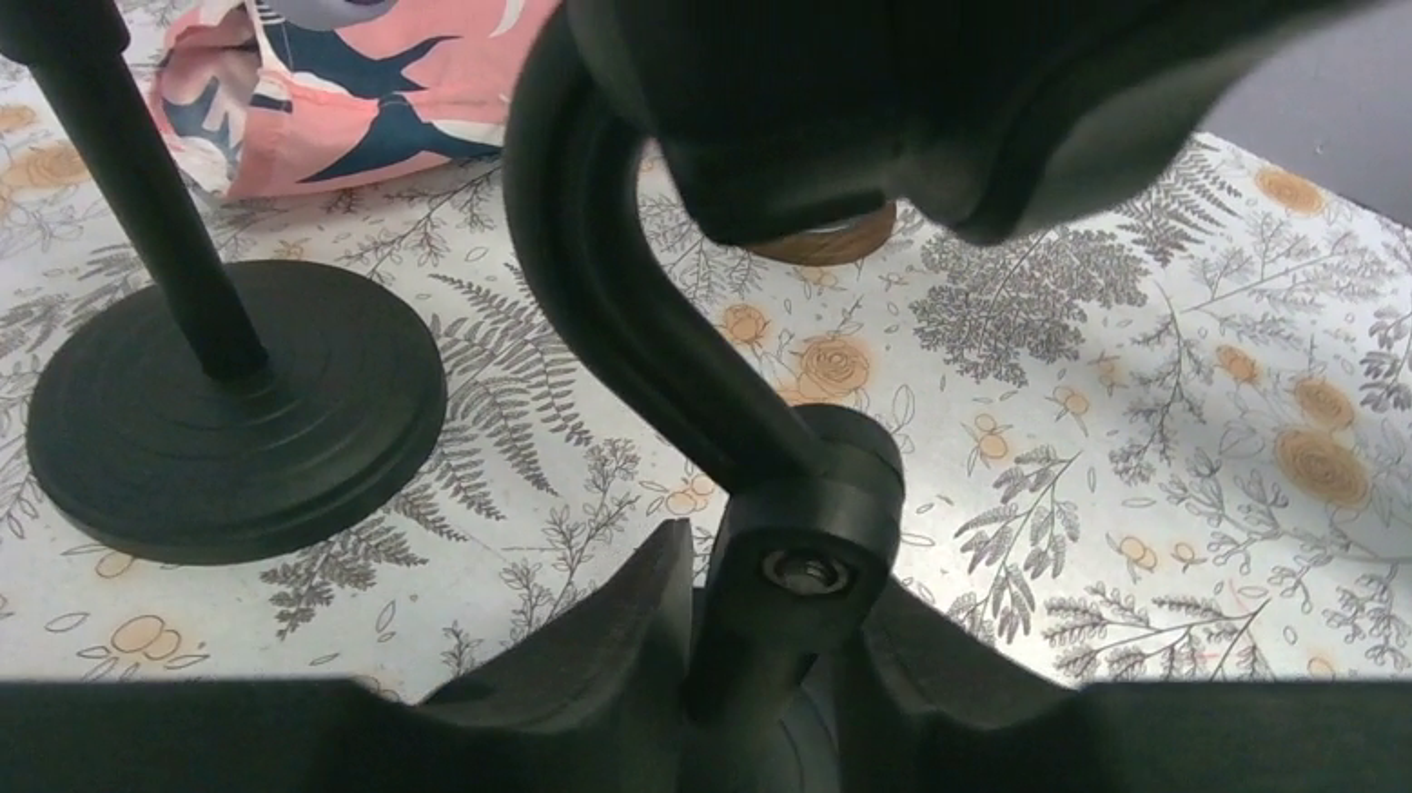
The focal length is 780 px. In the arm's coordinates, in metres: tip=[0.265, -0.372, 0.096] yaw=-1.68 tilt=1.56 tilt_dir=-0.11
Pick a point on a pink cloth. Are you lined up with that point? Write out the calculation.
Pink cloth: at (318, 95)
Spot straight below the gripper: (710, 709)
Error right in the image ≈ -0.163 m
Error up in the image ≈ 0.203 m
Image right, in the arm's axes = (cos(yaw), sin(yaw)) = (cos(-1.68), sin(-1.68)) = (-0.109, -0.994)
Image up, in the arm's axes = (-sin(yaw), cos(yaw)) = (0.994, -0.109)
Move = error right × image right + error up × image up = -0.163 × (-0.109, -0.994) + 0.203 × (0.994, -0.109) = (0.220, 0.140) m
Goal = tip + move = (0.265, -0.372) + (0.220, 0.140) = (0.485, -0.232) m
Length of the move = √(0.220² + 0.140²) = 0.261 m
Lined up (within 0.02 m)? 0.261 ≥ 0.02, so no
